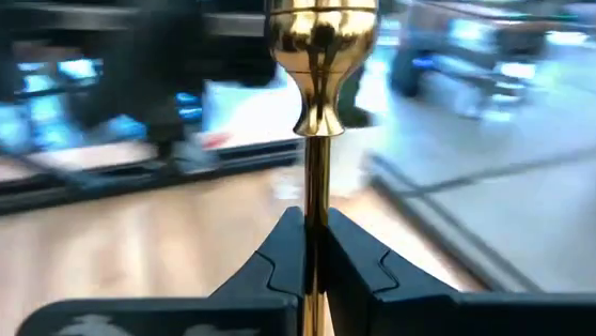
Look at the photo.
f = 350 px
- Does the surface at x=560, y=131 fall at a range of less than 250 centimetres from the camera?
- no
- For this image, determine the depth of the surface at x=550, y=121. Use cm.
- about 329 centimetres
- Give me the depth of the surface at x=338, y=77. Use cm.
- about 8 centimetres
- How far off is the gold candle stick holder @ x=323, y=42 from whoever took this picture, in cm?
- about 8 centimetres
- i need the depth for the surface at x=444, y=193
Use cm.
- about 222 centimetres
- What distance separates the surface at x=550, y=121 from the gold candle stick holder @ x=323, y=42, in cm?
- about 399 centimetres
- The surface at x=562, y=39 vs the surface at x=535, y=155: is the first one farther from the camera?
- yes
